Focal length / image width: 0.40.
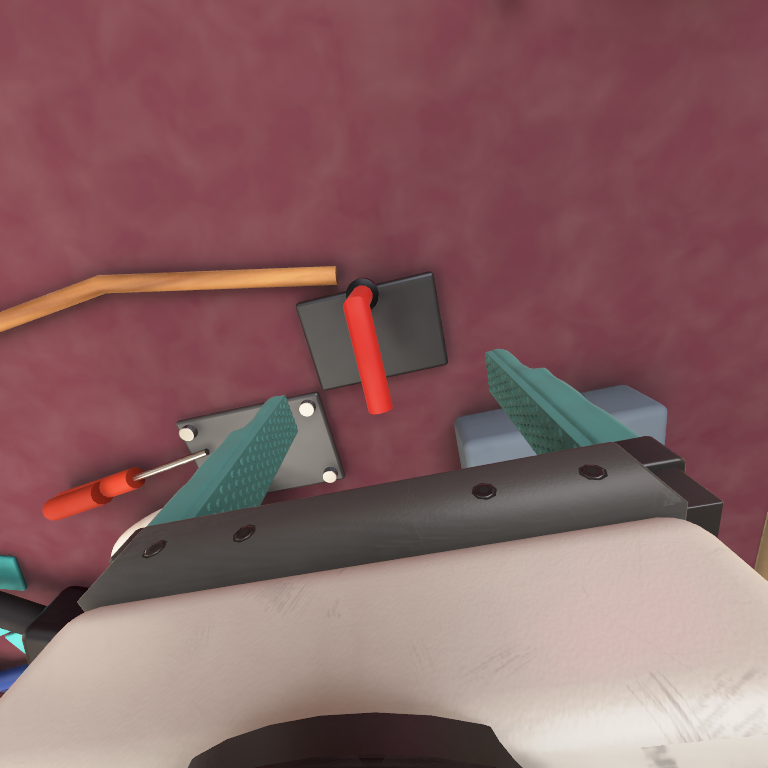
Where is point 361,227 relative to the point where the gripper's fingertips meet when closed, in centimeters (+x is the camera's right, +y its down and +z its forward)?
(-2.1, -14.2, 10.6)

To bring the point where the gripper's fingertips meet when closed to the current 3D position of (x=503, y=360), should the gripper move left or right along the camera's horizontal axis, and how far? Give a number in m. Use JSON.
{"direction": "right", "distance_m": 0.055}

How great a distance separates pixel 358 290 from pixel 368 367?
0.205 ft

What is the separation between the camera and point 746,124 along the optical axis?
263mm

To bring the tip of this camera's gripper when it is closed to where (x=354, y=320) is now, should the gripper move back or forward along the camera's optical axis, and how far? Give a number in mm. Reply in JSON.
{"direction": "forward", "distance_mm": 37}

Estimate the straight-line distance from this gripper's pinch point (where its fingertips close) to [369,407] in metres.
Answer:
0.055

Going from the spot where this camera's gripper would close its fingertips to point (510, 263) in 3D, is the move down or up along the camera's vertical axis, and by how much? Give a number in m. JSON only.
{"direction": "up", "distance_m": 0.114}

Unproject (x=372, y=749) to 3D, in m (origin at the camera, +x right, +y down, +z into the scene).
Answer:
(-0.001, 0.034, 0.031)

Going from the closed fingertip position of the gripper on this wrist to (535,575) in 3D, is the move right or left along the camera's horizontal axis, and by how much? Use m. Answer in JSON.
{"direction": "right", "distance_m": 0.020}

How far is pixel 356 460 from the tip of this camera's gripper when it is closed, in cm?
21.2

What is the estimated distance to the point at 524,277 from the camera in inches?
12.03

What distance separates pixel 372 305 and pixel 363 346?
0.074m

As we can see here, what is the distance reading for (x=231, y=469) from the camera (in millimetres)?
122

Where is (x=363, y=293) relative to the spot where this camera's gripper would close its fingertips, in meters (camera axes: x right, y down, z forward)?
(-0.016, -0.070, 0.052)

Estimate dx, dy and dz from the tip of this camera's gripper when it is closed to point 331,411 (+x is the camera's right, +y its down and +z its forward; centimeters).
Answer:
(-5.8, 2.4, 17.0)

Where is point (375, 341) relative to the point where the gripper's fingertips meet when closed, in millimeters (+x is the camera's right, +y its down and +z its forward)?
(-8, -34, 42)

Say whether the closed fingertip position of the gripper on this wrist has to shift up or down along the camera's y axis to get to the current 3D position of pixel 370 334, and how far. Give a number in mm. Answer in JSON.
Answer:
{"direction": "up", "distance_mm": 39}

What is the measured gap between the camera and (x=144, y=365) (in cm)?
33.9

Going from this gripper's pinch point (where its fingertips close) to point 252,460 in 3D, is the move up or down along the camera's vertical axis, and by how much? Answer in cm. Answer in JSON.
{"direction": "down", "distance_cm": 2.6}
